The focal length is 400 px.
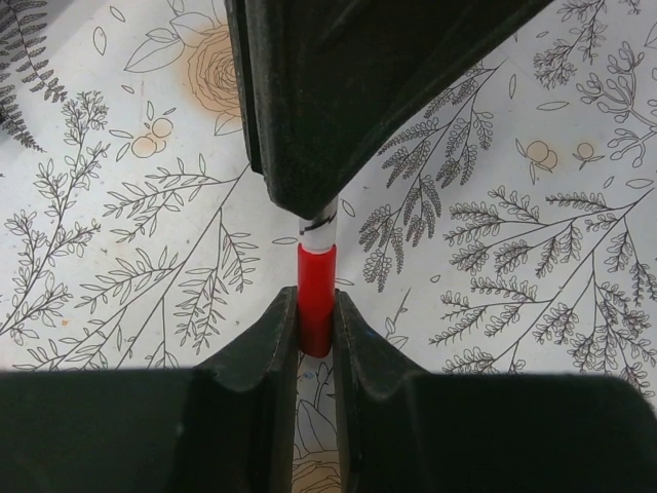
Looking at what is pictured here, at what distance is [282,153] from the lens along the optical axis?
7.9cm

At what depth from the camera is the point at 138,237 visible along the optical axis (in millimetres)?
153

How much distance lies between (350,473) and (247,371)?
0.026 m

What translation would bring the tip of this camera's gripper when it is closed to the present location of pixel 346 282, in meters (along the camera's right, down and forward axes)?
(0.011, -0.005, 0.005)

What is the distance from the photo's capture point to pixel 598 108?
6.62 inches

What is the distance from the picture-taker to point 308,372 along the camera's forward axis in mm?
150

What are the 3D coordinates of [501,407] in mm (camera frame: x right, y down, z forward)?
(14, 12, 31)

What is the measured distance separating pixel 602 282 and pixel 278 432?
14.6cm

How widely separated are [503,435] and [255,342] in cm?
7.2

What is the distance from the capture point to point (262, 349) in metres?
0.090

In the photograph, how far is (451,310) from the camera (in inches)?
6.09

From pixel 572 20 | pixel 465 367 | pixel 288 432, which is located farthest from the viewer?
pixel 572 20

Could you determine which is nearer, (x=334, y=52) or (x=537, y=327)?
(x=334, y=52)

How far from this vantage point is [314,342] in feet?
0.421

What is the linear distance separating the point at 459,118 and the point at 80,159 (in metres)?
0.153

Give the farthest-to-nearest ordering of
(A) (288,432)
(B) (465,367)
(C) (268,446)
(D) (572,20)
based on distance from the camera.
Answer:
(D) (572,20) > (B) (465,367) > (A) (288,432) > (C) (268,446)

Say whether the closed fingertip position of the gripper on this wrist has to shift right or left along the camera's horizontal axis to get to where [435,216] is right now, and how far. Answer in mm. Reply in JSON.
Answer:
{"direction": "right", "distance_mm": 47}

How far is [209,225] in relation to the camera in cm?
15.5

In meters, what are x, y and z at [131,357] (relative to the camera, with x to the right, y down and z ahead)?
(-0.070, 0.040, 0.148)

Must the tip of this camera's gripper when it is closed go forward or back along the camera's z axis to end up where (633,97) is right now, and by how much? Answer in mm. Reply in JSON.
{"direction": "forward", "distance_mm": 20}

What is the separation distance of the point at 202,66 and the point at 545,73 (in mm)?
144

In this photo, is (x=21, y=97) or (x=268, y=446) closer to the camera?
(x=268, y=446)

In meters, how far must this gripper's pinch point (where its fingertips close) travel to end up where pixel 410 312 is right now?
0.036

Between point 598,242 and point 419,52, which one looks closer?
point 419,52

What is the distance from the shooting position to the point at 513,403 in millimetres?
32

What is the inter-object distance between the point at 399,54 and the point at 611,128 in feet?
0.468

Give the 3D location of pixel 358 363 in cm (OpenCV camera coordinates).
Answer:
(0.8, 2.3, 8.2)
